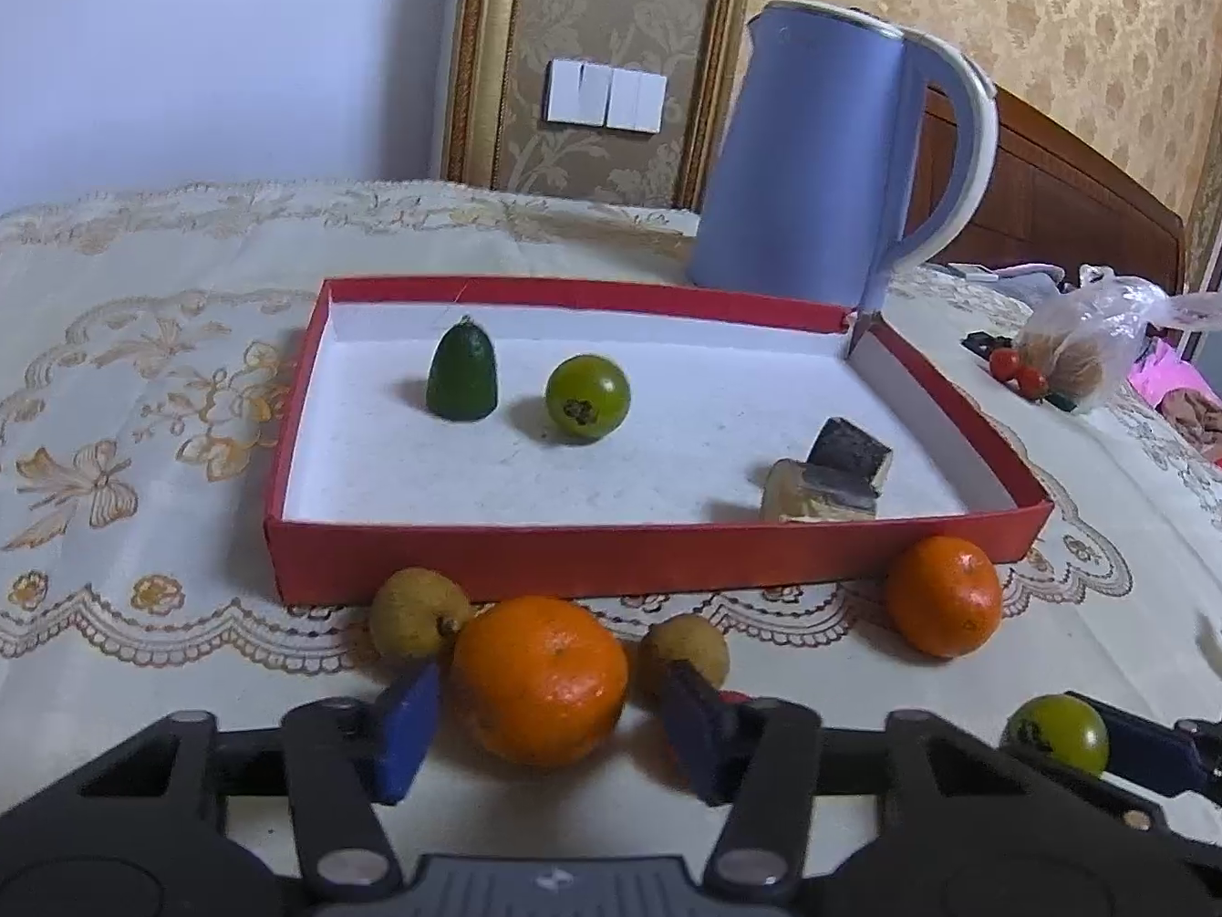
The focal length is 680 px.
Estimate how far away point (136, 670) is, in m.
0.165
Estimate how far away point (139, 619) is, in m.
0.179
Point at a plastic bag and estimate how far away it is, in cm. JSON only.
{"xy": [1086, 335], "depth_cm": 38.2}
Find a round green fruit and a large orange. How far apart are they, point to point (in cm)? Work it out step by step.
Round green fruit: pixel (585, 397), depth ≈ 26.4 cm
Large orange: pixel (539, 677), depth ≈ 15.0 cm
Offset across the image ≈ 8.3 cm
Depth offset = 26.4 − 15.0 = 11.4 cm
Total distance = √(offset across the image² + depth offset²) = √(8.3² + 11.4²) = 14.1 cm
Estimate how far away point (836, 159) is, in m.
0.369
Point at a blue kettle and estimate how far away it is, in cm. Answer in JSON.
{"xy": [808, 191], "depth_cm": 38.5}
